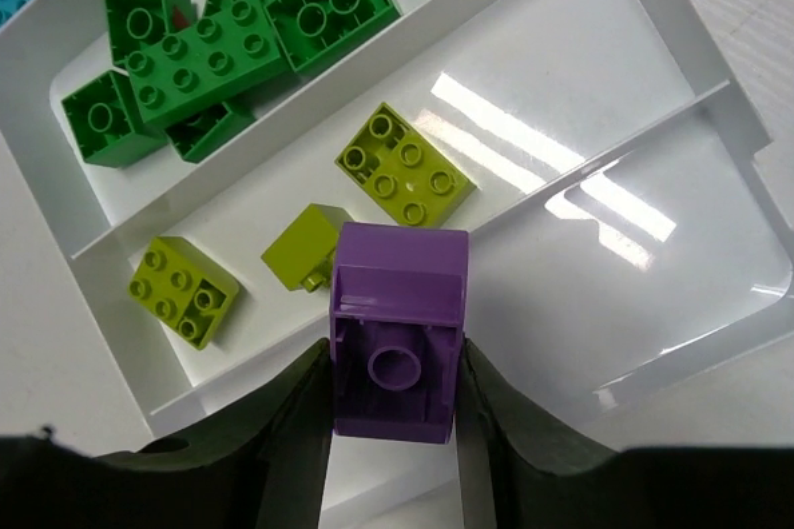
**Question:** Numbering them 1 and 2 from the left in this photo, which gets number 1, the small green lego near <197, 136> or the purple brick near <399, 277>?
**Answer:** the small green lego

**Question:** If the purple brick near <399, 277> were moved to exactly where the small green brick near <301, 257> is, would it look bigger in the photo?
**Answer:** no

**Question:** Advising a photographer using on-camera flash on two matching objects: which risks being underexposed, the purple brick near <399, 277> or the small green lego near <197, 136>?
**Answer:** the small green lego

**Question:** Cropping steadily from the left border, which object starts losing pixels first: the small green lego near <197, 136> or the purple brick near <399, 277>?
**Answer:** the small green lego

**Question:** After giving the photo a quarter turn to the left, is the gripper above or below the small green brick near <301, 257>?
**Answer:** above

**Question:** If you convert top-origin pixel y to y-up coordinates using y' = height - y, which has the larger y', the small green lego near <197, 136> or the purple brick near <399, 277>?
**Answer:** the small green lego

